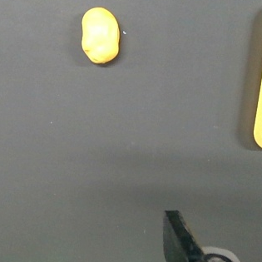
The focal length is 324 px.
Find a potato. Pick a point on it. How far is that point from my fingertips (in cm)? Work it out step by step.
Where the fingertips would meet: at (70, 232), depth ~ 16.4 cm
Potato: at (100, 36), depth ~ 53.5 cm
Forward = object depth - fingertip depth = 53.5 - 16.4 = 37.1 cm
Right of the fingertips ~ 2.6 cm
Down from the fingertips ~ -18.6 cm
Straight-line distance = sqrt(forward**2 + right**2 + down**2) = sqrt(37.1**2 + 2.6**2 + (-18.6)**2) = 41.6 cm
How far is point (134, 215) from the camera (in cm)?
64.0
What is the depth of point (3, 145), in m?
0.630
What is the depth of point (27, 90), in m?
0.609
